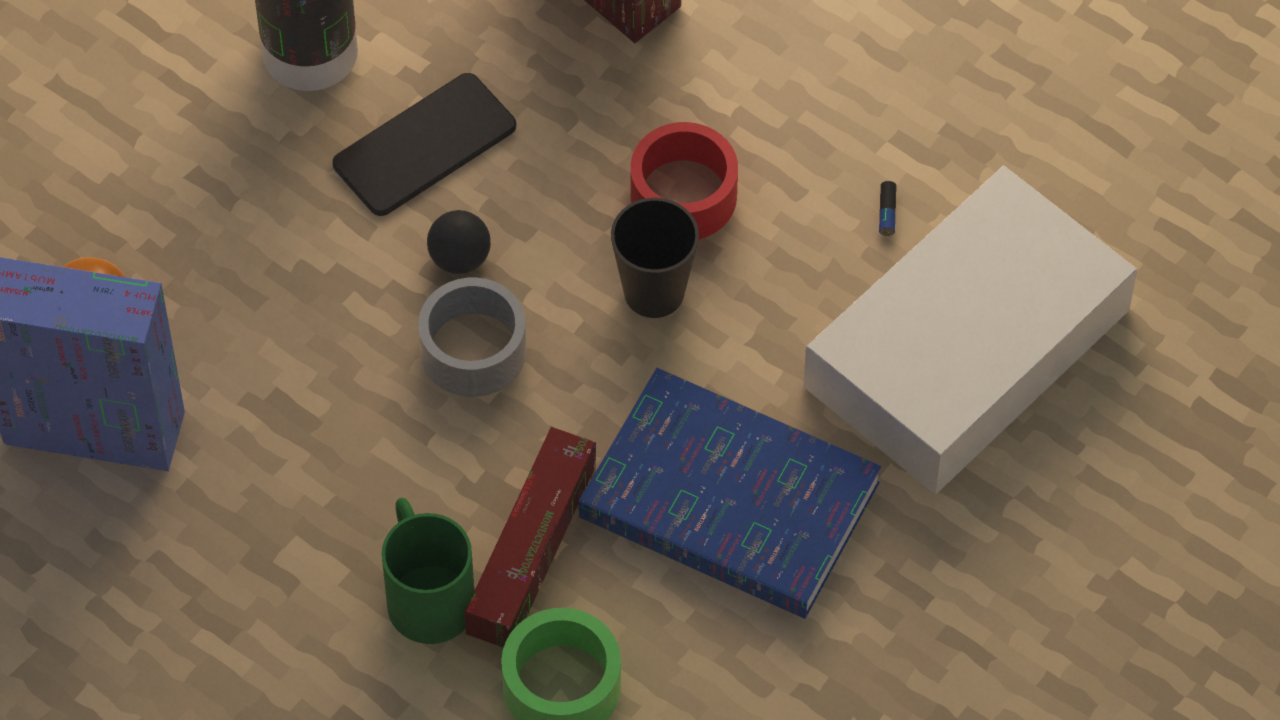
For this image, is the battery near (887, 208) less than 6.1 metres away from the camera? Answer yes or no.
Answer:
yes
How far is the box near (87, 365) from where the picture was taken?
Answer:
3.59 metres
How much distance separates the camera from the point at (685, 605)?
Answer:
3.66 metres
